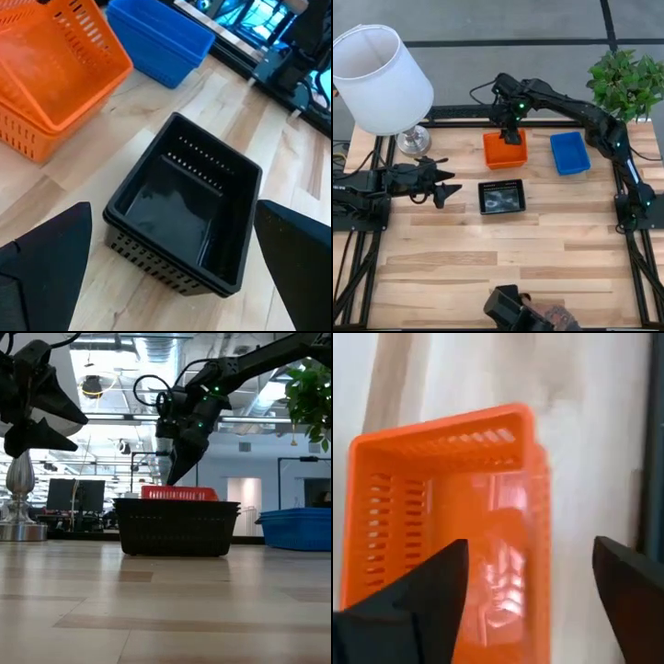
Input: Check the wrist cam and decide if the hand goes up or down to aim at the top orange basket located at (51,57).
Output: up
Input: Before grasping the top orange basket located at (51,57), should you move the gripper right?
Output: no
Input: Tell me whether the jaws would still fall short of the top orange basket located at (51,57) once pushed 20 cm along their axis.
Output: yes
